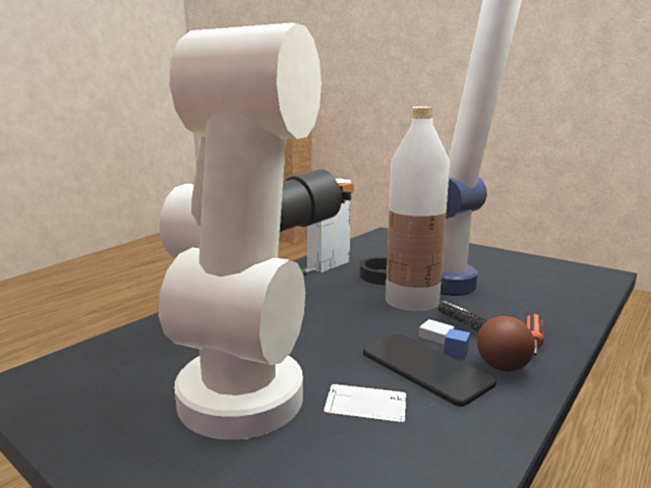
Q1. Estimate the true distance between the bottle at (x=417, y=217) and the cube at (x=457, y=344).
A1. ~200 mm

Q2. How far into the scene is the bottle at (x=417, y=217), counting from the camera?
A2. ~744 mm

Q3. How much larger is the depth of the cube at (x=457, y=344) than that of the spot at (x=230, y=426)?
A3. ~165 mm

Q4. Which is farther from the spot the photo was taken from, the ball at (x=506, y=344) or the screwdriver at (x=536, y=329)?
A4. the screwdriver

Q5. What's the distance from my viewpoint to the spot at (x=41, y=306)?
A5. ~2506 mm

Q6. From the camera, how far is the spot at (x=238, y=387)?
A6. ~500 mm

